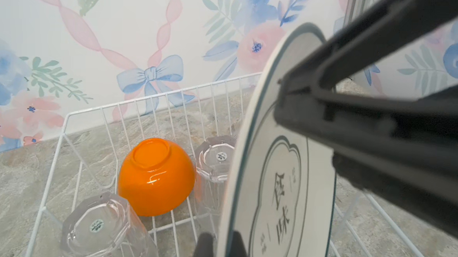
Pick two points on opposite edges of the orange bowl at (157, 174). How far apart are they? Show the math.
True span ≈ 9.8 cm
Edges: (131, 151), (180, 203)
Apparent span = √((180 - 131)² + (203 - 151)²) = 71 px
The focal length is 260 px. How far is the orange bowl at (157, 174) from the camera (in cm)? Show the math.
Depth = focal length · true span / apparent span = 260 · 9.8 / 71 = 35.9 cm
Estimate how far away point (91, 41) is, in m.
0.504
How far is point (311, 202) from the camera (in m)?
0.196
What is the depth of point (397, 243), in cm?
33.7
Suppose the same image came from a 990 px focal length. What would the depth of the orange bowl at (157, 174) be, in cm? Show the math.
Depth = focal length · true span / apparent span = 990 · 9.8 / 71 = 136.6 cm
